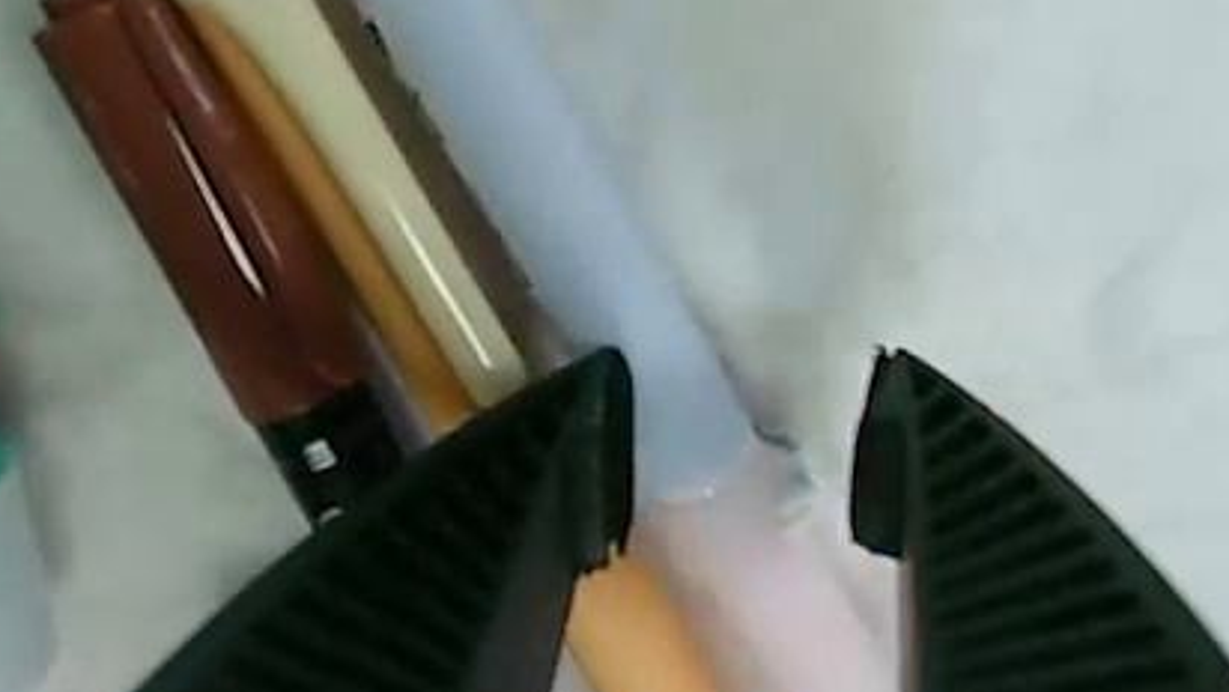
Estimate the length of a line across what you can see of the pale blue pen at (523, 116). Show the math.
Actual size ~ 1.2 cm
Edges: (451, 158), (565, 93)
Apparent size = sqrt((565 - 451)**2 + (158 - 93)**2) = 131 px
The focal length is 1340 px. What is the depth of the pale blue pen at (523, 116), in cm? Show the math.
Depth = focal length * actual size / apparent size = 1340 * 1.2 / 131 = 12.3 cm
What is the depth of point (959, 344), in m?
0.134
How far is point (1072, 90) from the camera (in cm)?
12.7
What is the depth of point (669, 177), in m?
0.128
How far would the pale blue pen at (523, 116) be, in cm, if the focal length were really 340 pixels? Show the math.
Depth = focal length * actual size / apparent size = 340 * 1.2 / 131 = 3.1 cm
